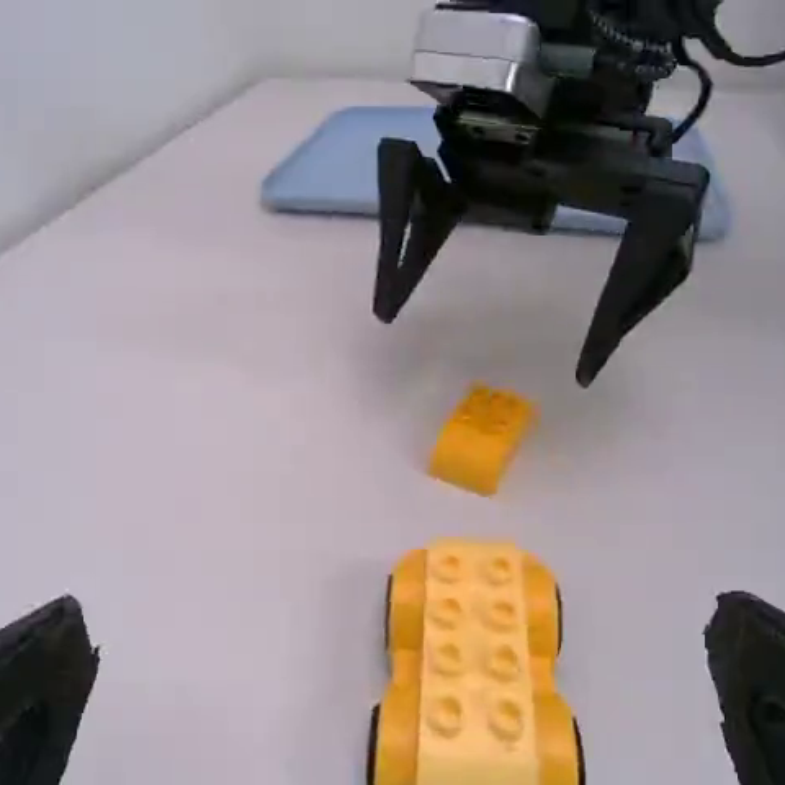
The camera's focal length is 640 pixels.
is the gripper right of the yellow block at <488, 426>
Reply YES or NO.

NO

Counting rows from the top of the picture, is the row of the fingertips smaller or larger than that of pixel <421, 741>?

smaller

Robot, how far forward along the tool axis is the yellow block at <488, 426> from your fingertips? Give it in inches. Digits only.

7.2

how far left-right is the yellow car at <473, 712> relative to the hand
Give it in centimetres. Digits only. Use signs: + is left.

-2.0

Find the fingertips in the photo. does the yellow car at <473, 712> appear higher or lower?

lower

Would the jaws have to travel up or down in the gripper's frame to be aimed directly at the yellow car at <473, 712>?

down

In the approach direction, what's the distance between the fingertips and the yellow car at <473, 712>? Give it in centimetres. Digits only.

4.9

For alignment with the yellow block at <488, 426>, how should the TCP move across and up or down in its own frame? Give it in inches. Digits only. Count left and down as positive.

(-1.6, 2.6)

